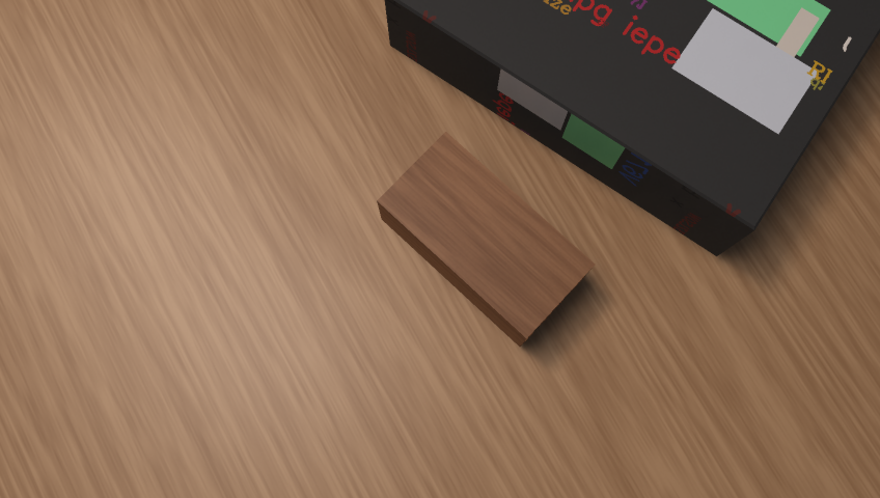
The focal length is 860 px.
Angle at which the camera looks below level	77°
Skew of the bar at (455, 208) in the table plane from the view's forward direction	47°
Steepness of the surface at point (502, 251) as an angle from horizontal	0°
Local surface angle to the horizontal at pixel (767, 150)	0°
